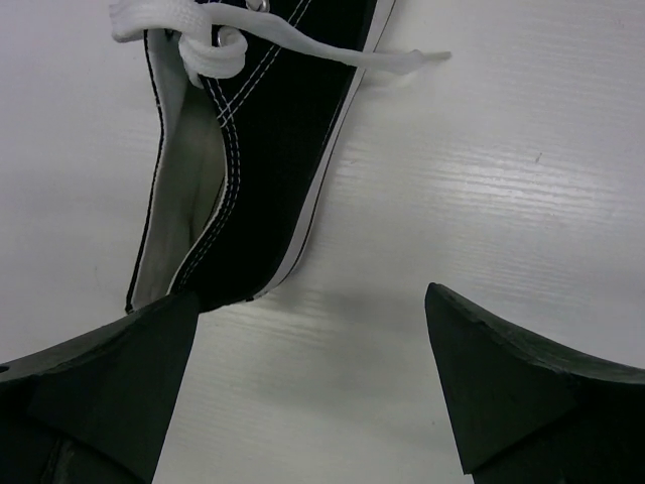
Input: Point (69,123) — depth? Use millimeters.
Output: roughly 217 mm
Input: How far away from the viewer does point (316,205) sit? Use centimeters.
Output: roughly 20.2 cm
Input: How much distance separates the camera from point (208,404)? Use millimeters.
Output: roughly 225 mm
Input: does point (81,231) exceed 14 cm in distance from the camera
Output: yes
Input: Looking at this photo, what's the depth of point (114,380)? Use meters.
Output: roughly 0.090 m
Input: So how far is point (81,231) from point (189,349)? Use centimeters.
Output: roughly 13.0 cm
